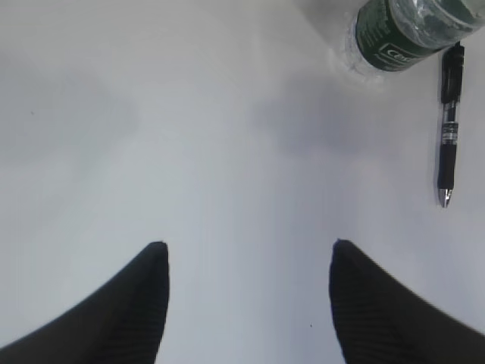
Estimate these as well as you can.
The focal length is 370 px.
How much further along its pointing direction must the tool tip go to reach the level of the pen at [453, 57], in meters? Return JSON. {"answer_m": 0.236}
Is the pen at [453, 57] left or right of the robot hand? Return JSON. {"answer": "right"}
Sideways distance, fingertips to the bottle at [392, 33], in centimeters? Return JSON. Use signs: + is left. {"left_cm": -9.6}
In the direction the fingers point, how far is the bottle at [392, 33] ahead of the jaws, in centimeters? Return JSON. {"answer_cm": 16.5}
